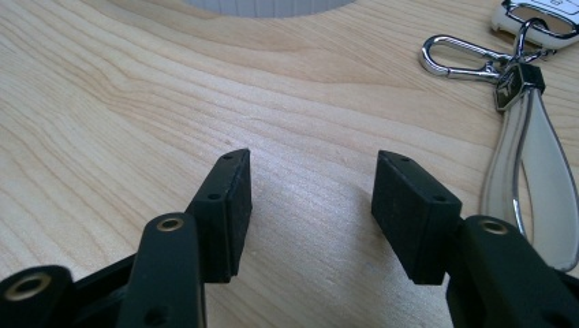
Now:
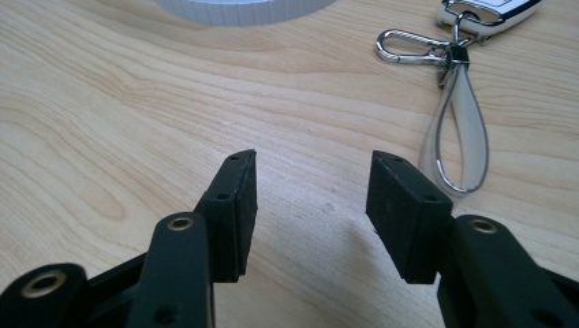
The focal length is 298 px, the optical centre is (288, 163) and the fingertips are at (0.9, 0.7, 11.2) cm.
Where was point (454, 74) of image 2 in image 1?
[526, 100]
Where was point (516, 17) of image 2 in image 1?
out of view
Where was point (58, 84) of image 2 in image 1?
[30, 78]
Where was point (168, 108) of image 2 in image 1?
[166, 119]
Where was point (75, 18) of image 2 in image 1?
out of view
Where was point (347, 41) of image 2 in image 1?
[384, 45]
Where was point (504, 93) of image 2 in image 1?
[575, 124]
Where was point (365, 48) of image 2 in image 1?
[406, 55]
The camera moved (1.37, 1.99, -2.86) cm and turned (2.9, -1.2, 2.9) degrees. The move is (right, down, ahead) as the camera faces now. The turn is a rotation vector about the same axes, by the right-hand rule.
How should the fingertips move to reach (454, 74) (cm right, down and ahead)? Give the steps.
Same point in image 1: (526, 100)
Lens distortion: small
Corrected for the turn = (526, 100) rotated by (-2.9, 1.2, -2.9) degrees = (531, 103)
Shift in x = 531 - 454 = 77 px
Pixels from centre = 531 - 288 = 243 px
Depth = (focal length · move right - pixels from centre · move ahead) / shift = (298 · 1.37 - 243 · (-2.86)) / 77 = (408.26 - (-694.98)) / 77 = 1103.24 / 77 = 14.3 cm
Right of the camera = (x - centre x) · depth / focal length = (454 - 288) · 14.3 / 298 = 8.0 cm
Down from the camera = (y - centre y) · depth / focal length = (74 - 163) · 14.3 / 298 = -4.3 cm
Offset = (right, down, depth) - fingertips = (8.0, -4.3, 14.3) - (0.9, 0.7, 11.2) = (7.1, -5.0, 3.1) cm
Between the fingers? no
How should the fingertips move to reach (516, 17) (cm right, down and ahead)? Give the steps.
Same point in image 1: out of view, so can't triangulate
Depth ≈ 17.2 cm
Right of the camera ≈ 13.3 cm
Down from the camera ≈ -8.6 cm
Offset = (right, down, depth) - fingertips = (13.3, -8.6, 17.2) - (0.9, 0.7, 11.2) = (12.4, -9.3, 6.0) cm
Between the fingers? no
